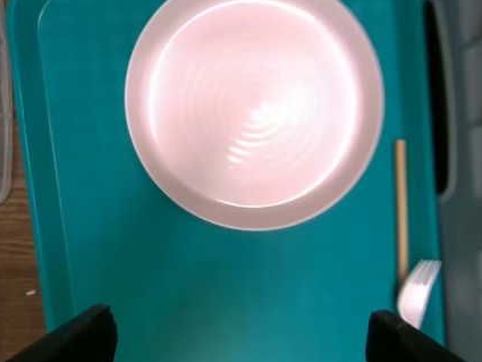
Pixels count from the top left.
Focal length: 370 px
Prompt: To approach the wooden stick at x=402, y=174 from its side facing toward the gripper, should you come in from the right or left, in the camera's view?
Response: left

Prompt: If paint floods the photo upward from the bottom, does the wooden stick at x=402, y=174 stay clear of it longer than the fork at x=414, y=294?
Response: yes

